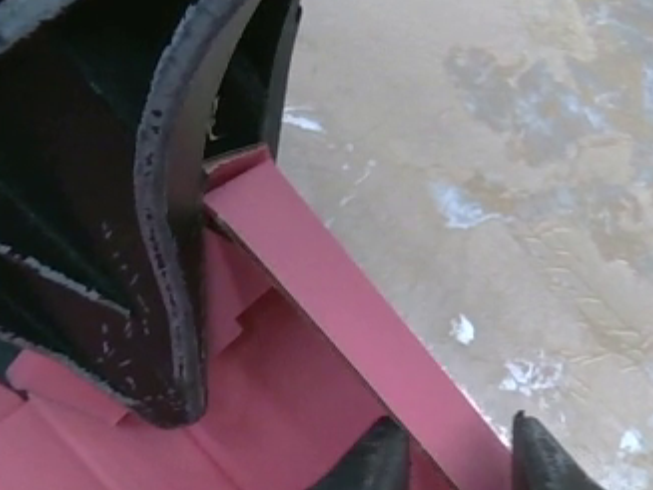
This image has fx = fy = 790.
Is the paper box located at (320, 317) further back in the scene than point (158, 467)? No.
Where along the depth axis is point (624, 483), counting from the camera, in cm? 27 cm.
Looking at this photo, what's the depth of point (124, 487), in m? 0.18 m.
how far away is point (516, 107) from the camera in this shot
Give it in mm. 312 mm.
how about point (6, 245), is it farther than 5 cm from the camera Yes.
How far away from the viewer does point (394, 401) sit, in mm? 133 mm.
